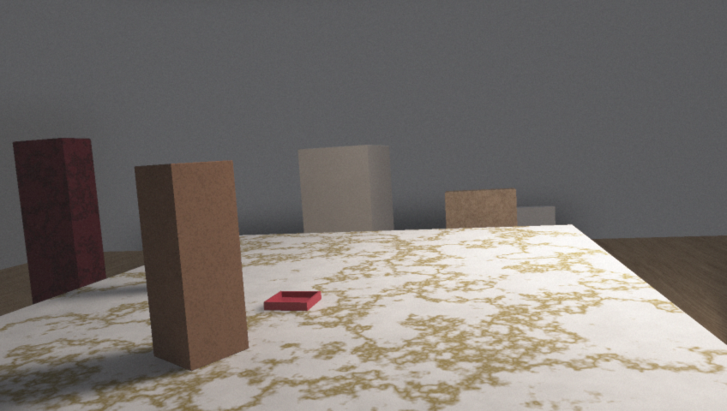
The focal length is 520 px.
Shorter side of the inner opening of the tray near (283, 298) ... 0.060 m
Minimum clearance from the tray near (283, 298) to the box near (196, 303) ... 0.125 m
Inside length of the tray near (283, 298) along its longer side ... 0.067 m
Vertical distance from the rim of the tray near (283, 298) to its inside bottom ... 0.010 m
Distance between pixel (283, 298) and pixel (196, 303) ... 0.287 m
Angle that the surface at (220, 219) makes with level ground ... 90°
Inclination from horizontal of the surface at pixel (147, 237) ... 90°
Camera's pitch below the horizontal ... 5°
